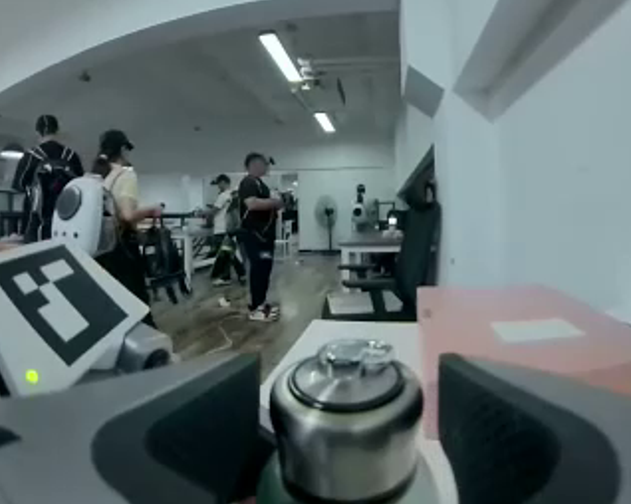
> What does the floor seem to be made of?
The floor looks like it is made of wood or wood-style planks.
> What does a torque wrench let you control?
How tightly a fastener is turned
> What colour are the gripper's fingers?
Dark grey or black
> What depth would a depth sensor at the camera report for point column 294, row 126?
It's 4.58 m away.
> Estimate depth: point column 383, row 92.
4.18 m, roughly.
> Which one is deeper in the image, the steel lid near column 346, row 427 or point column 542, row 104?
Point column 542, row 104 is more distant.
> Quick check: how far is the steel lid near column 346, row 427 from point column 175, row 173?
My estimate is 5.19 m.
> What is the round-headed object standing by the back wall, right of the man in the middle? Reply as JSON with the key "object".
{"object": "standing fan"}
